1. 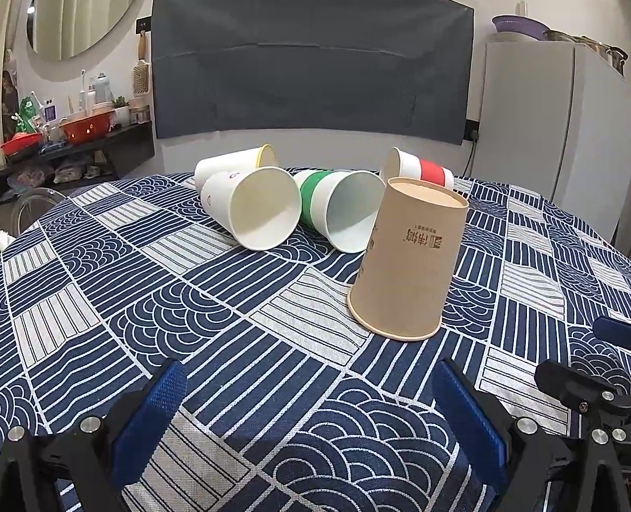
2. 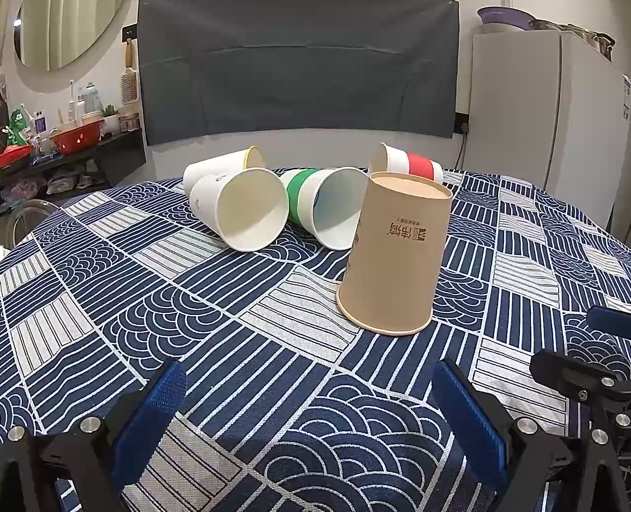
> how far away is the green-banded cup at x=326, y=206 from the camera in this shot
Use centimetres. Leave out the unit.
31.2
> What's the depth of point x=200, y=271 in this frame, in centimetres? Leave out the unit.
24.0
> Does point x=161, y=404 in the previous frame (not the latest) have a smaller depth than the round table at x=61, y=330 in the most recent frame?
Yes.
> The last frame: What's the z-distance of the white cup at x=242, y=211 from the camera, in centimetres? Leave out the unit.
26.5
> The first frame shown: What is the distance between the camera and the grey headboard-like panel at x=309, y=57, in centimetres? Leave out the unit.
86.0
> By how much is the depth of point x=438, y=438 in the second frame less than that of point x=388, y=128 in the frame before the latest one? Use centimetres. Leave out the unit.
89.7
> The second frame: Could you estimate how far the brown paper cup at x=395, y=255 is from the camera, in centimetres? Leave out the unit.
16.4
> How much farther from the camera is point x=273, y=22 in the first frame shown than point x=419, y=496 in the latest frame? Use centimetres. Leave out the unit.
68.7
